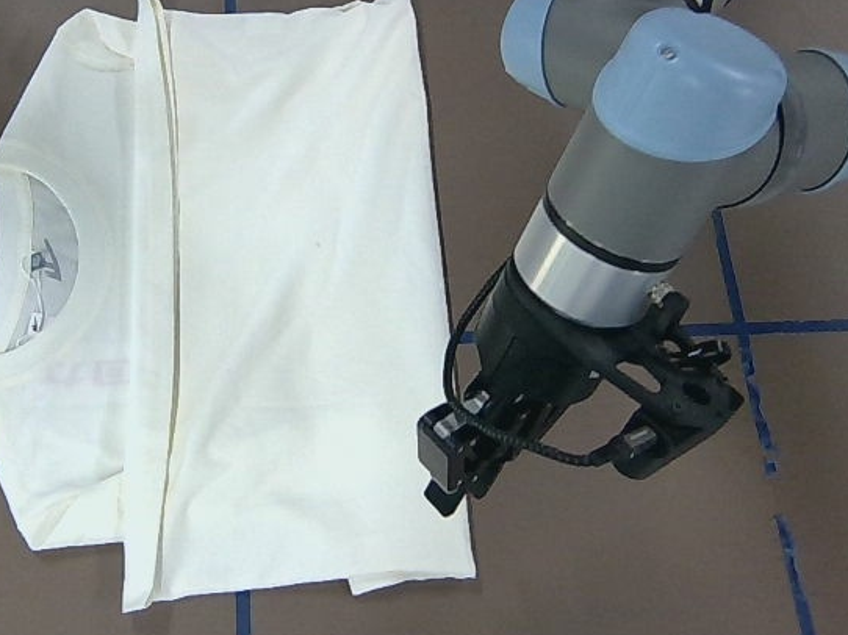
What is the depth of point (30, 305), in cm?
83.3
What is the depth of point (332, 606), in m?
0.76
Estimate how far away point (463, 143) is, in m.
0.92
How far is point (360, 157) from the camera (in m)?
0.89
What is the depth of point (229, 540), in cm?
76.2
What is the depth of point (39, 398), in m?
0.81
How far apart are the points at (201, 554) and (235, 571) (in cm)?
2.7
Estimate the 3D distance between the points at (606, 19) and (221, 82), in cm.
36.2
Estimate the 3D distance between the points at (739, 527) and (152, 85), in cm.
56.8
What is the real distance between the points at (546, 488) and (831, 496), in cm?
21.4
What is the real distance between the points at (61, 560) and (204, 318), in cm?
20.2
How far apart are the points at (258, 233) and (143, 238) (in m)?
0.09
